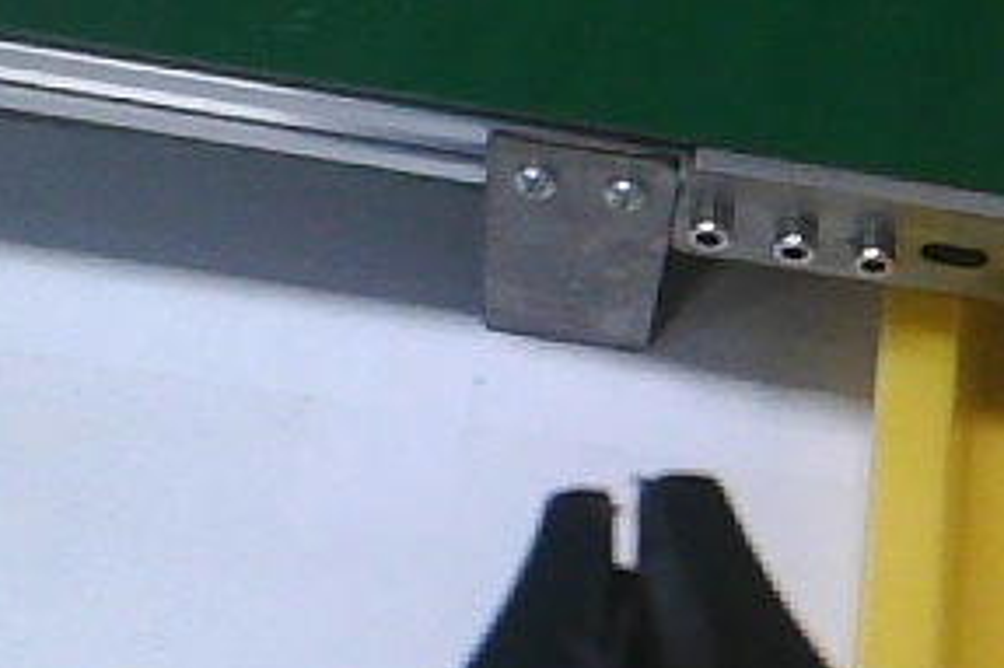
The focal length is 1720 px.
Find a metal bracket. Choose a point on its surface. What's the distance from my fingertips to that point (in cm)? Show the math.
Where the fingertips would meet: pixel (672, 620), depth ≈ 11.7 cm
Metal bracket: pixel (575, 208), depth ≈ 29.9 cm
Ahead = object depth − fingertip depth = 29.9 − 11.7 = 18.2 cm
Right of the fingertips ≈ -1.2 cm
Down from the fingertips ≈ -2.1 cm
Total distance = √(ahead² + right² + down²) = √(18.2² + (-1.2)² + (-2.1)²) = 18.4 cm
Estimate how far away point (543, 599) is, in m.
0.096
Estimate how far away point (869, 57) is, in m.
0.301
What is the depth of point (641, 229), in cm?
30.1
